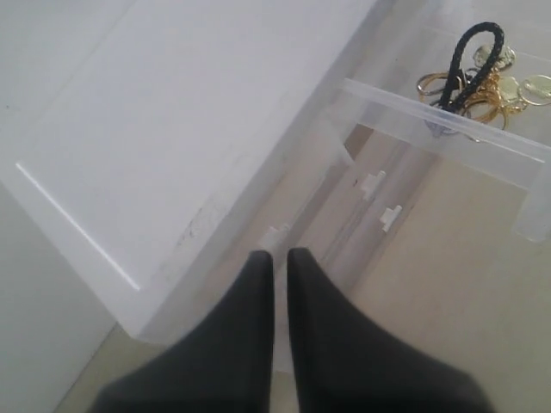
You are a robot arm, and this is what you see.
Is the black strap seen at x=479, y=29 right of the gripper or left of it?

right

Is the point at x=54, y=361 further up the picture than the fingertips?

no

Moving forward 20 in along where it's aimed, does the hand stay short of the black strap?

no

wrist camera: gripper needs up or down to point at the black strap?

up

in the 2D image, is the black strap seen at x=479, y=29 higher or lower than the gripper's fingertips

higher

